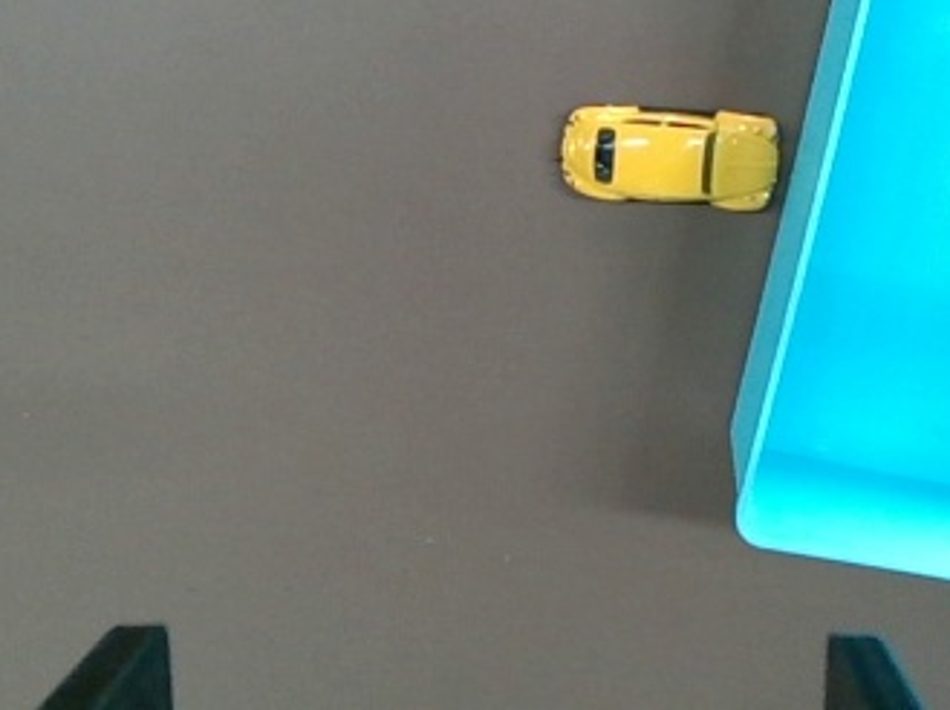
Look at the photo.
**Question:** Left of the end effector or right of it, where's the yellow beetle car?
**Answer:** right

